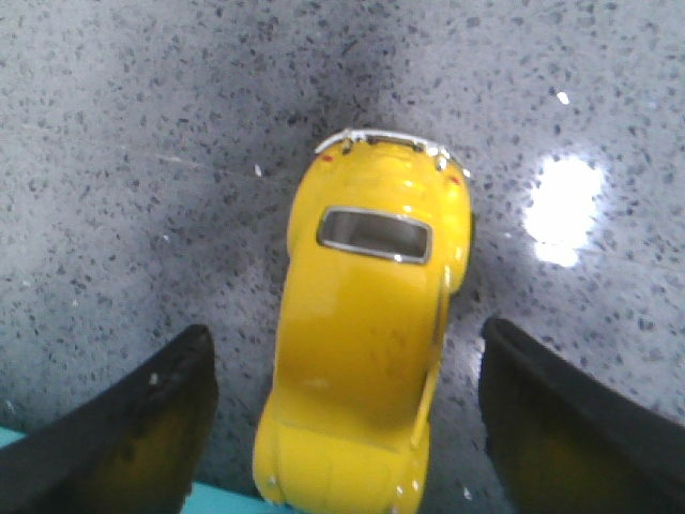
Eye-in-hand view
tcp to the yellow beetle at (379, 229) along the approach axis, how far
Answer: 1 centimeter or so.
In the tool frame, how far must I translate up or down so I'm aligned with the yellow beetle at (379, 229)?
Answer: You'd move 3.3 centimeters up.
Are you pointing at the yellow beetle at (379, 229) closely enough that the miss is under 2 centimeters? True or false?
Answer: False
